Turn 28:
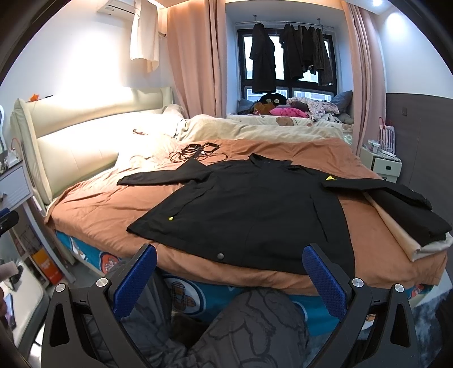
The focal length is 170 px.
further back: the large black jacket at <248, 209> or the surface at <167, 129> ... The surface at <167, 129>
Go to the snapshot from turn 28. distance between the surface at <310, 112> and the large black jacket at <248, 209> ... 1791 millimeters
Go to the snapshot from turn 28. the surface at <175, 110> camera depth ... 1703 millimeters
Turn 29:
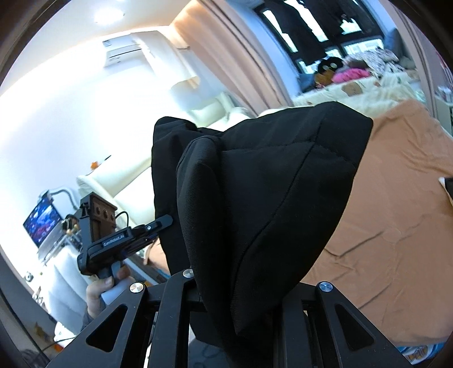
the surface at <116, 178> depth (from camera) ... 1075 millimeters
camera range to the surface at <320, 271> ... 347 millimeters
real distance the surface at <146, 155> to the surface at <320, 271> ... 1344 millimeters
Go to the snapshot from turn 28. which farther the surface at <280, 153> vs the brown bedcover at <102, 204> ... The surface at <280, 153>
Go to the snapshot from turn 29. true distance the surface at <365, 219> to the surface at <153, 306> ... 513 millimeters
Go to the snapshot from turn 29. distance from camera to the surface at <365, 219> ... 371 millimeters
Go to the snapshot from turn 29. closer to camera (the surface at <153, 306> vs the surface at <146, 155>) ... The surface at <153, 306>
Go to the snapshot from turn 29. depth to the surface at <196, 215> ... 70 millimeters
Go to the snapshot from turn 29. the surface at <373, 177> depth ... 458 millimeters
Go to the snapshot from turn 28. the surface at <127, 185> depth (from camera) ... 763 millimeters
